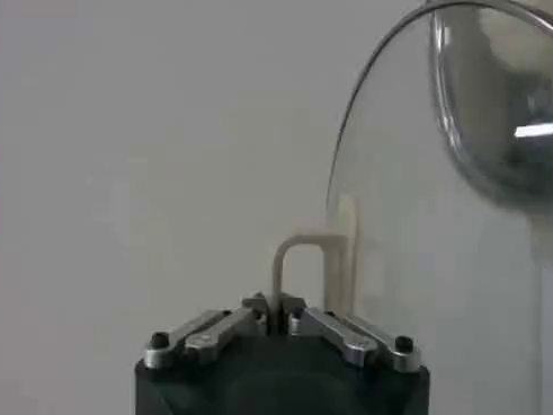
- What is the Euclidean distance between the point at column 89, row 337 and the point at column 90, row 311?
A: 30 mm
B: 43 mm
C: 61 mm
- B
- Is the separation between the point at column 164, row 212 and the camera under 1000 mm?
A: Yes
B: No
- A
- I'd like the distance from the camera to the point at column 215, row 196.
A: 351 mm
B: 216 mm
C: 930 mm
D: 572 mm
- D
